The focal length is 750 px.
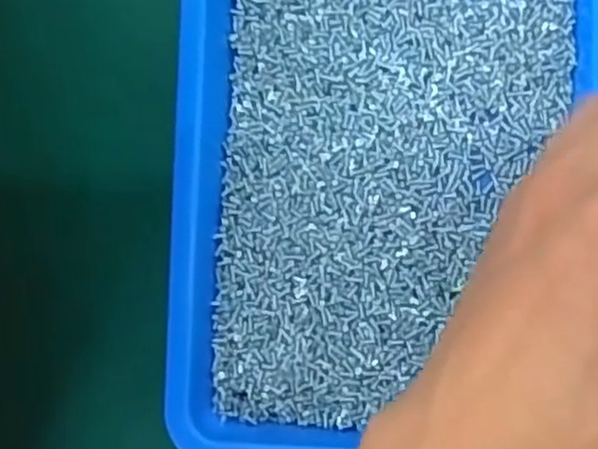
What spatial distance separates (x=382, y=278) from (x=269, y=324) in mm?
50

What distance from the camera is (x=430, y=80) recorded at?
1.010ft

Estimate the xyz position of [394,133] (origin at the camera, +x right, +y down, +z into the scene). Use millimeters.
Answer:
(40, -38, 309)

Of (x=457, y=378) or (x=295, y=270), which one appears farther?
(x=295, y=270)

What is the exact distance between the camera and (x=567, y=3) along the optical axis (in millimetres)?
292

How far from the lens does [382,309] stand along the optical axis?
0.30 meters

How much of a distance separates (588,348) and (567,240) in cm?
2.7

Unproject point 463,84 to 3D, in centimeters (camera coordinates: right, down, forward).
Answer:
(6.8, -5.8, 30.4)

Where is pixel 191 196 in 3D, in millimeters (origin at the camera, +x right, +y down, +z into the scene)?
(-42, -11, 310)

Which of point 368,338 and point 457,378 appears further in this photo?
point 368,338

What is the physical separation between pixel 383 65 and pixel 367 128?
28 mm

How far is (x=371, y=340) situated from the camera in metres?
0.30

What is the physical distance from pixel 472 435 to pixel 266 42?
0.650 ft

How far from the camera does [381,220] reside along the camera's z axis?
0.31m

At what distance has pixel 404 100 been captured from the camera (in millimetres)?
310

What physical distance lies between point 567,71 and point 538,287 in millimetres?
143

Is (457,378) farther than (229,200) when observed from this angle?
No

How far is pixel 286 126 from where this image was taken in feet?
1.04

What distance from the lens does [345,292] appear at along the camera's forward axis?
0.30 m

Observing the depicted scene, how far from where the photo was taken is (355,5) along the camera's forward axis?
316 millimetres

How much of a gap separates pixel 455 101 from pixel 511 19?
0.04 metres
